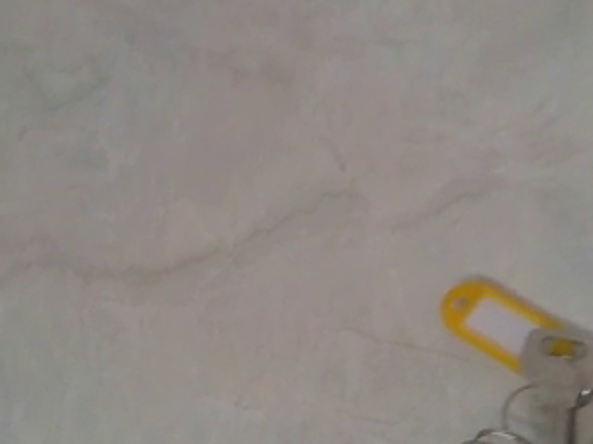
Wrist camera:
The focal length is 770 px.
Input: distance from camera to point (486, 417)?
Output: ~273 mm
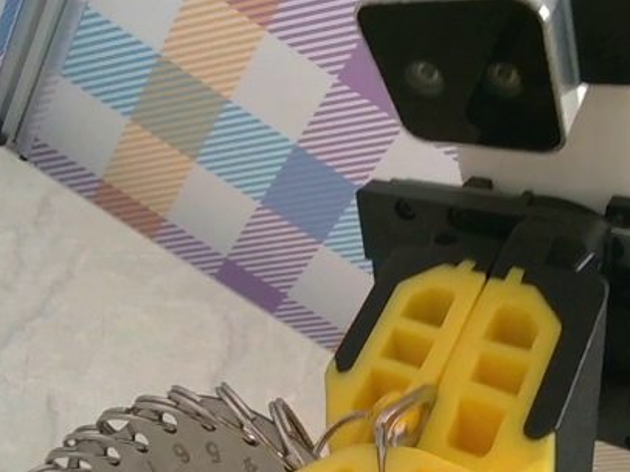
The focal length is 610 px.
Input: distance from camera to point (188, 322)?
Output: ~629 mm
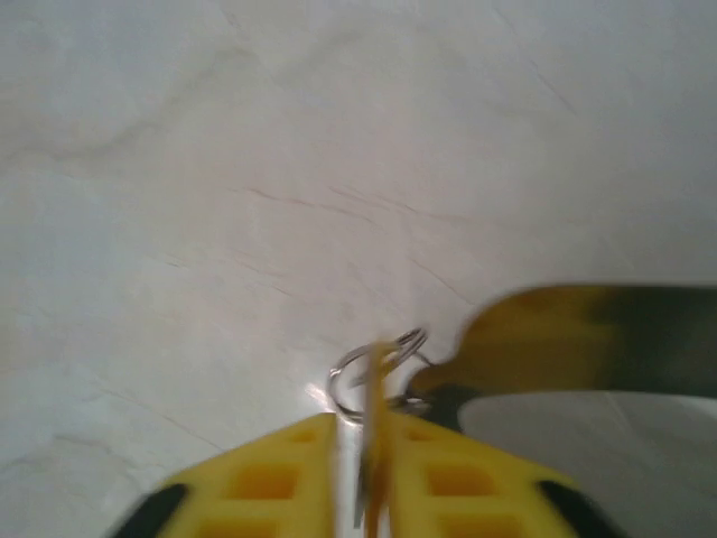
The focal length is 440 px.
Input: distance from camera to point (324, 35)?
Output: ~163 mm
